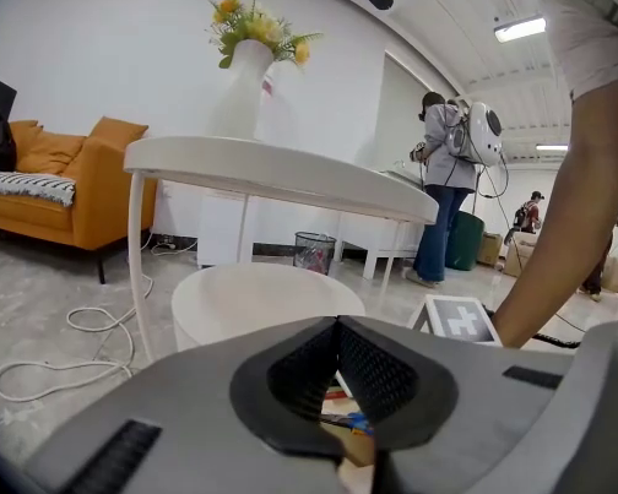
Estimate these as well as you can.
Measured from the camera, the spot at pixel 448,280 is 1.42 metres away.
The spot at pixel 195,289 sits 0.40 metres from the camera.
Along the camera's viewing axis, the spot at pixel 303,115 is 1.27 metres out.
From the lens, the spot at pixel 455,330 is about 0.13 metres away.
In the real scene, the spot at pixel 455,330 and the spot at pixel 303,115 are separated by 1.62 metres, point to point.
